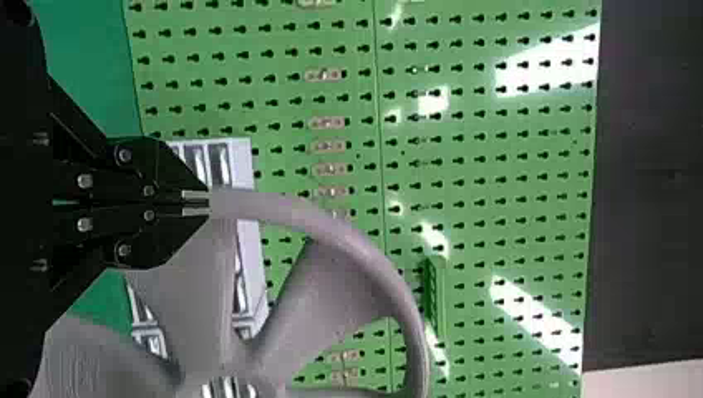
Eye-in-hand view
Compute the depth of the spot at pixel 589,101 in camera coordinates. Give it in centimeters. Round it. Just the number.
80
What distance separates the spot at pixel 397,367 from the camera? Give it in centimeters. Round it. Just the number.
88
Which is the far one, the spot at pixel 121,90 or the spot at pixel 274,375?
spot at pixel 121,90
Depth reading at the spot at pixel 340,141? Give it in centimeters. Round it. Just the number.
77
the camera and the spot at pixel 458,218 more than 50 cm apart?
Yes
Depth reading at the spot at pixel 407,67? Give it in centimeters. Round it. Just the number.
76
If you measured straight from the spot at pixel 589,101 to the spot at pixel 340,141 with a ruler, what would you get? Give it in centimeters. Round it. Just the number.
57
